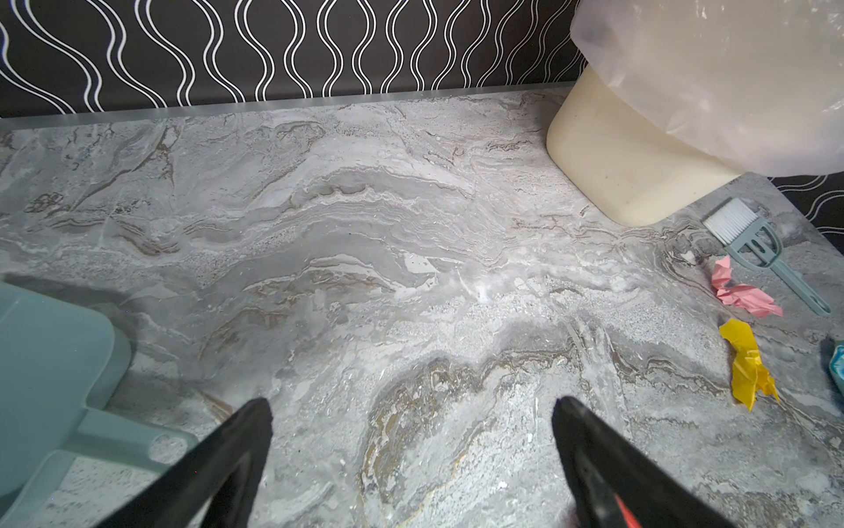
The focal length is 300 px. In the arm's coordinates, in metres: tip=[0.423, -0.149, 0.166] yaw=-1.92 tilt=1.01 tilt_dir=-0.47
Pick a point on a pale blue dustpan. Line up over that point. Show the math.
Pale blue dustpan: pixel (68, 419)
Going straight down, the gripper lands at: (375, 430)
Offset right in the image ≈ -0.199 m
Offset up in the image ≈ 0.007 m
Image right, in the arm's axes = (cos(yaw), sin(yaw)) = (cos(-1.92), sin(-1.92)) = (-0.342, -0.940)
Image up, in the arm's axes = (-sin(yaw), cos(yaw)) = (0.940, -0.342)
Move = offset right × image right + offset up × image up = -0.199 × (-0.342, -0.940) + 0.007 × (0.940, -0.342) = (0.075, 0.185) m
Target = tip + move = (0.423, -0.149) + (0.075, 0.185) = (0.498, 0.036) m
Distance to move = √(0.075² + 0.185²) = 0.200 m
Lined up to begin with (within 0.02 m)? 0.200 ≥ 0.02, so no
